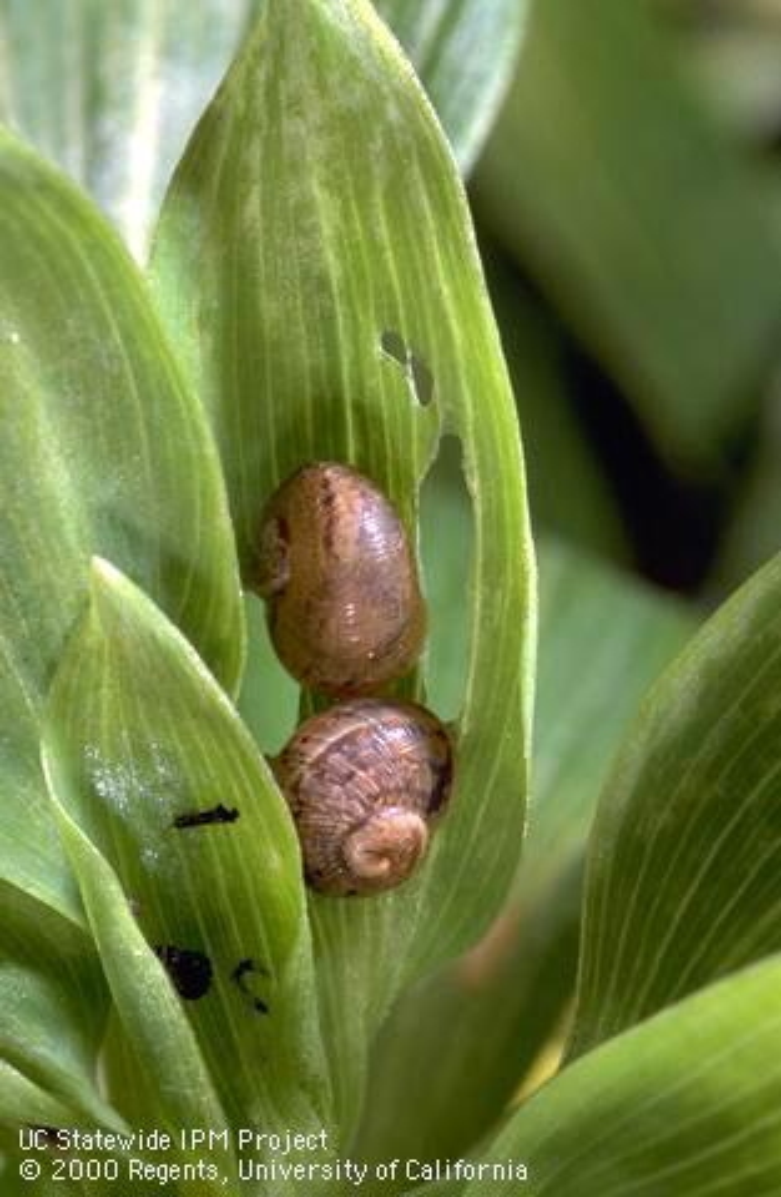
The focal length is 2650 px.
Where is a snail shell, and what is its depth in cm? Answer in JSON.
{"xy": [338, 582], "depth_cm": 29.9}
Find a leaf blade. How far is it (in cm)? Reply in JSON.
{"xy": [185, 861], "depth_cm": 28.9}
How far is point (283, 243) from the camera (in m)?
0.290
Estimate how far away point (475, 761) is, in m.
0.302
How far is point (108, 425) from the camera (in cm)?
28.1
